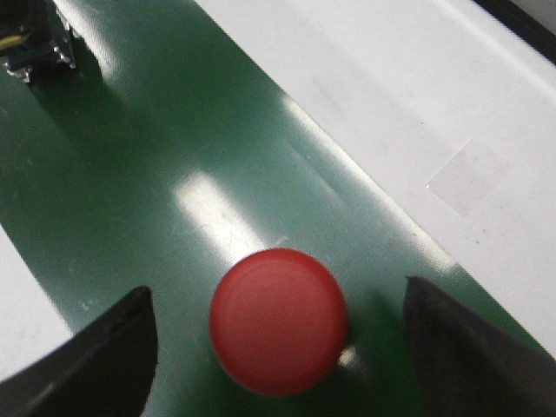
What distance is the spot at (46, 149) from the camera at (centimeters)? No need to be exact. I'd say 22 centimeters.
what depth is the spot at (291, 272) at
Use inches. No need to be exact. Maybe 5 inches.
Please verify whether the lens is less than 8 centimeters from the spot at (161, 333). no
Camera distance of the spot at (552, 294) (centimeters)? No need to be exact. Close to 25 centimeters.
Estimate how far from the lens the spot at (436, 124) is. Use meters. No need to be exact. Estimated at 0.28 meters.
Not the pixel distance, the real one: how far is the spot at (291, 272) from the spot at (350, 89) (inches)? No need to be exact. Best guess: 8 inches.
